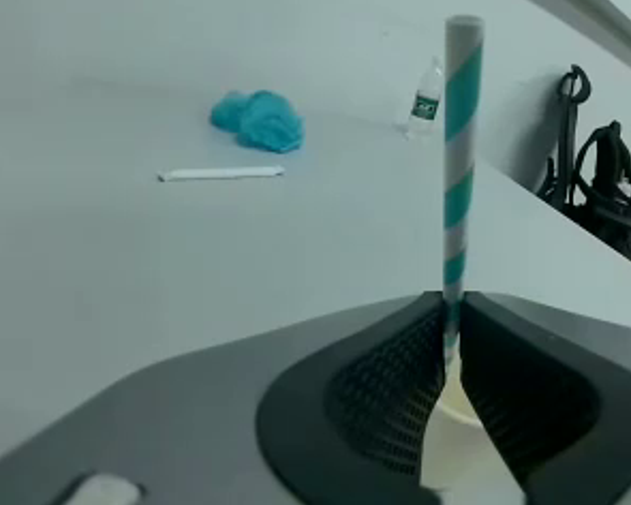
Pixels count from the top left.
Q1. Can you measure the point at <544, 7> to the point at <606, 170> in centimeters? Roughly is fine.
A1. 73 cm

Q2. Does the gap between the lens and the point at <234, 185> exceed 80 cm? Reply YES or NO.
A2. NO

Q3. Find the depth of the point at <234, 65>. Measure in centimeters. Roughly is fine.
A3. 80 cm

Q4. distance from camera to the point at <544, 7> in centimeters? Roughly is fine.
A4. 77 cm

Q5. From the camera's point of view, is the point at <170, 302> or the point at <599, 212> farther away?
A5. the point at <599, 212>

